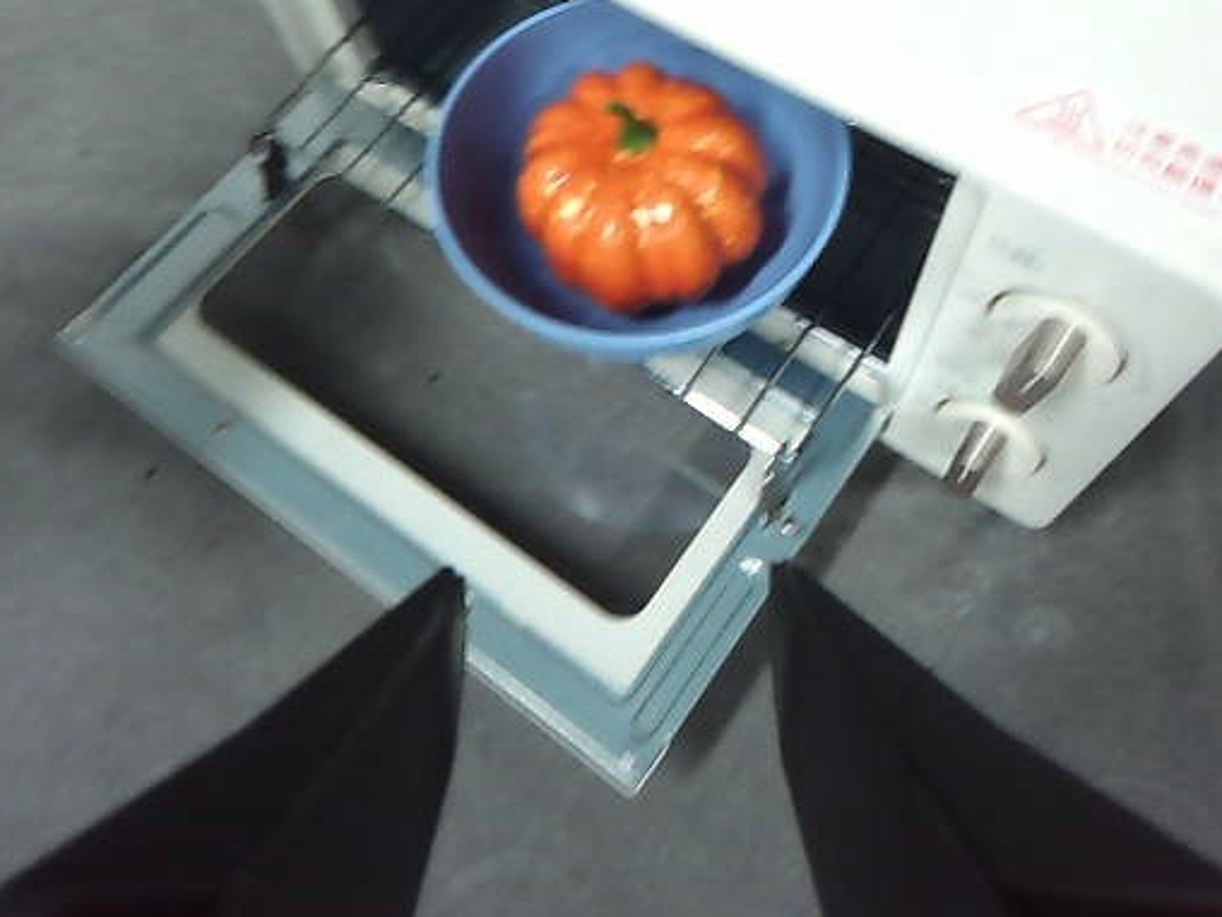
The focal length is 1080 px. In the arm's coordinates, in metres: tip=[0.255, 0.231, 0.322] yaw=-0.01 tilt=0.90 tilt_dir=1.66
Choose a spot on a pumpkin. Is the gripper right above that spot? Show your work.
Pumpkin: pixel (638, 186)
Spot straight below the gripper: (704, 846)
Gap right in the image ≈ -0.010 m
Gap up in the image ≈ 0.174 m
Image right, in the arm's axes = (cos(yaw), sin(yaw)) = (cos(-0.01), sin(-0.01)) = (1.000, -0.010)
Image up, in the arm's axes = (-sin(yaw), cos(yaw)) = (0.010, 1.000)
Move = gap right * image right + gap up * image up = -0.010 * (1.000, -0.010) + 0.174 * (0.010, 1.000) = (-0.008, 0.174) m
Target = tip + move = (0.255, 0.231) + (-0.008, 0.174) = (0.247, 0.405) m
Length of the move = sqrt((-0.008)^2 + 0.174^2) = 0.174 m
Lined up (within 0.02 m)? 0.174 >= 0.02, so no
